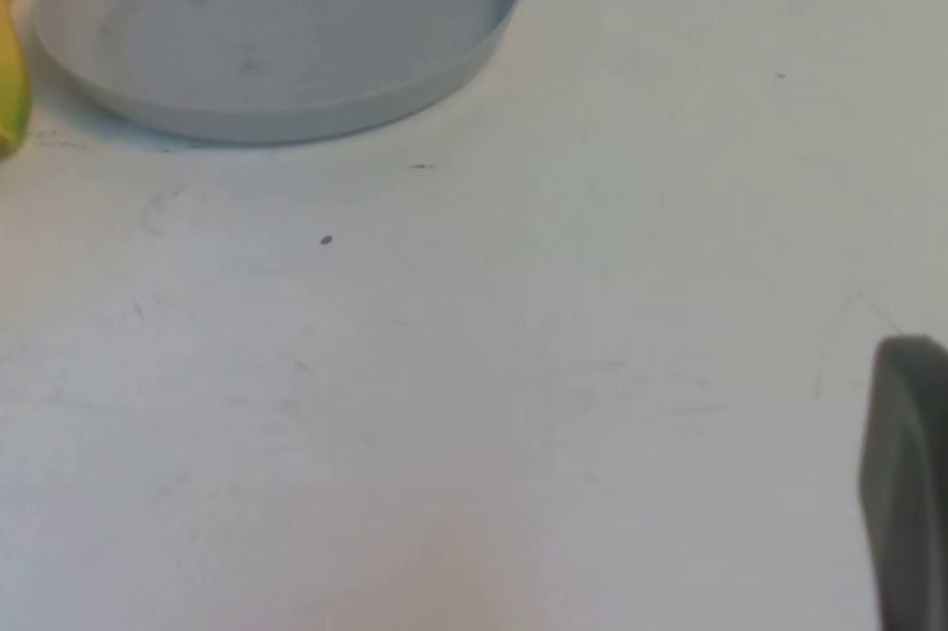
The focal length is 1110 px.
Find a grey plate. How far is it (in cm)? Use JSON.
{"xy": [271, 13], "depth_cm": 44.9}
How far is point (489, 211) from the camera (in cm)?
36.1
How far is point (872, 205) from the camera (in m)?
0.367
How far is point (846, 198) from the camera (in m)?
0.370
